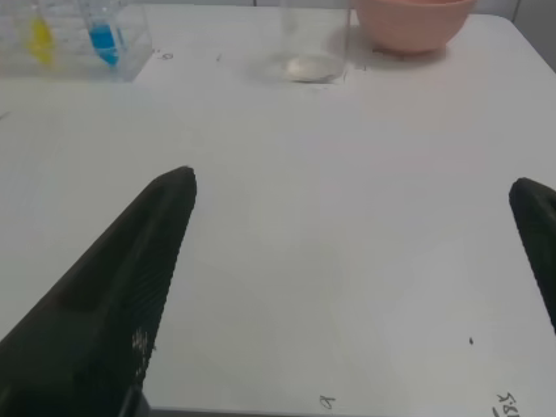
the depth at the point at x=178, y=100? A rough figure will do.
Roughly 18 inches from the viewpoint.
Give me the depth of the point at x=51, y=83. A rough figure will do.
Around 19 inches.
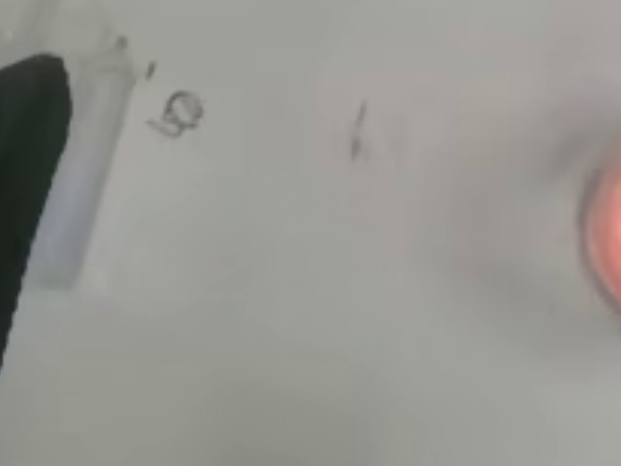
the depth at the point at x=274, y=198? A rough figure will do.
Roughly 13 inches from the viewpoint.
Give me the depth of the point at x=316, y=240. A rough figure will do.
Around 13 inches.
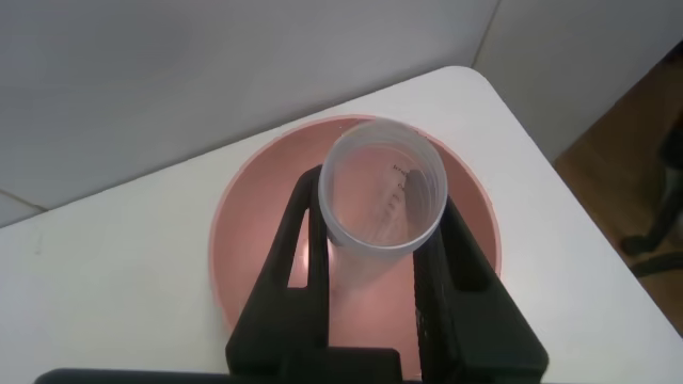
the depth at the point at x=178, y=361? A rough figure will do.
Roughly 9 inches from the viewpoint.
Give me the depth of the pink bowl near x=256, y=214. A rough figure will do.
Around 8 inches.
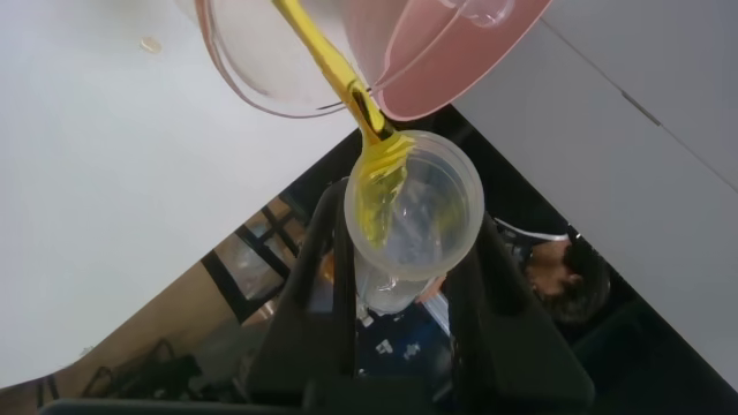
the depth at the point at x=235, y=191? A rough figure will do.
Roughly 13 inches from the viewpoint.
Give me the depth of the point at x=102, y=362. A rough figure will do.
Around 74 inches.
